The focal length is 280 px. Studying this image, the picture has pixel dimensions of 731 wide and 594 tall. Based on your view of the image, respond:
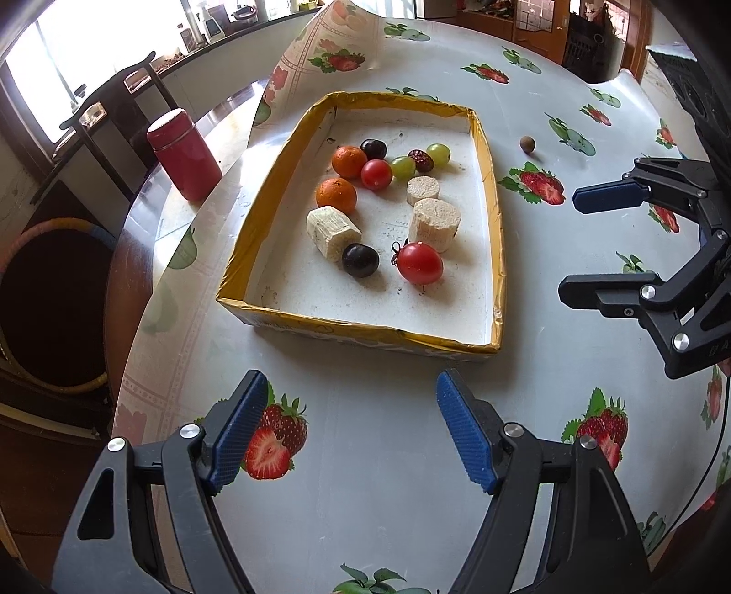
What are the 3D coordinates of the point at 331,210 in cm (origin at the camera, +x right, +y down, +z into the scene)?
(-1.5, -7.0, 21.3)

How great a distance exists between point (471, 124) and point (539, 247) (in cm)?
17.2

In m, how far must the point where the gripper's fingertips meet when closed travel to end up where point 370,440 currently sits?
0.072

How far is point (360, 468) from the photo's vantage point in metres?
0.162

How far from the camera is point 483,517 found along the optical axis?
0.132 m

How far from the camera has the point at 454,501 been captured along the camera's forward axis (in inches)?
5.60

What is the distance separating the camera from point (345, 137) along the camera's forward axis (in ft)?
0.996

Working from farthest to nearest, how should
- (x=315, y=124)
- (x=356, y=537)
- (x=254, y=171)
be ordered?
(x=254, y=171)
(x=315, y=124)
(x=356, y=537)

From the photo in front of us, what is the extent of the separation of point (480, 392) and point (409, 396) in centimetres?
5.0

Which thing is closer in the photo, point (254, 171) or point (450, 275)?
point (450, 275)

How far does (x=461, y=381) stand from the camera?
0.101 meters

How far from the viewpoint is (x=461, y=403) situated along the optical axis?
8.8 cm

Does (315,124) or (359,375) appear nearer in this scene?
(359,375)

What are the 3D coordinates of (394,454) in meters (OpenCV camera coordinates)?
(0.028, 0.102, 0.164)

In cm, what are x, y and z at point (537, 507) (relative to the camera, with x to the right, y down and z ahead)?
(13.0, 14.5, 12.3)

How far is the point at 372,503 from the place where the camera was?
0.150m

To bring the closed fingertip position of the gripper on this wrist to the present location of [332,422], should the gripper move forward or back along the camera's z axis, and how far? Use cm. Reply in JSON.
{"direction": "forward", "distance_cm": 4.8}

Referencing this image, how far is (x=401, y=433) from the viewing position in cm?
16.9

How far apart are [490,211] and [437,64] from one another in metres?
0.343

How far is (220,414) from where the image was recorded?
80 millimetres

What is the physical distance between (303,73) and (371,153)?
245 millimetres

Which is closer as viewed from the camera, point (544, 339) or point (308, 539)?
point (308, 539)

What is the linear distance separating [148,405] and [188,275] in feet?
0.381

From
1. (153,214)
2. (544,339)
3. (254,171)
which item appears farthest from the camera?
(153,214)

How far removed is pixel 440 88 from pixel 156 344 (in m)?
0.464

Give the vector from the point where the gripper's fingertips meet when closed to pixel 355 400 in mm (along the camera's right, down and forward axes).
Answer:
(3, 34, 52)

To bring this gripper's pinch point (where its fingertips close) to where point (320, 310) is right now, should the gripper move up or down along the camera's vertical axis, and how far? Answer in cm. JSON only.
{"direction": "up", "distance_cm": 2.6}
